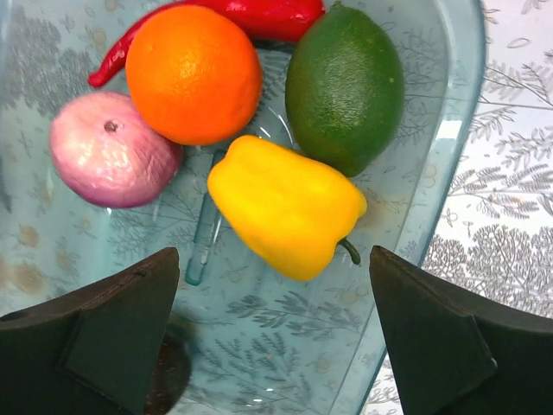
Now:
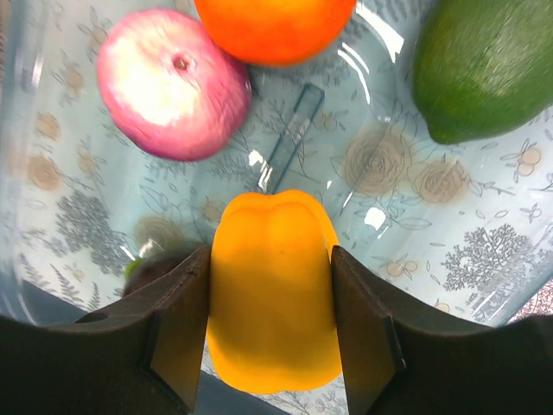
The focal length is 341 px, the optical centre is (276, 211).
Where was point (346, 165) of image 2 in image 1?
hidden
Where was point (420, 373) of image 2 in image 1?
on the gripper
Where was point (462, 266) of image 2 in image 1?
hidden
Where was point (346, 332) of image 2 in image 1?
on the gripper
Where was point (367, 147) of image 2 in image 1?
hidden
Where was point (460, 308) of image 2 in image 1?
hidden
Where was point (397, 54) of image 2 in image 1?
hidden
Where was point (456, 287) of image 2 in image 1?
hidden
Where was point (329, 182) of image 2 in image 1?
hidden
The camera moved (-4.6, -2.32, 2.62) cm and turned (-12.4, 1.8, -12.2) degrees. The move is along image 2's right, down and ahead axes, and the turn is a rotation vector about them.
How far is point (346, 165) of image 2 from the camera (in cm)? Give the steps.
In image 1: hidden, so can't triangulate
Estimated depth ~ 21.9 cm
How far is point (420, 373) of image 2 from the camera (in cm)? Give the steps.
In image 1: it moves with the camera, so can't triangulate
Estimated depth ~ 5.7 cm
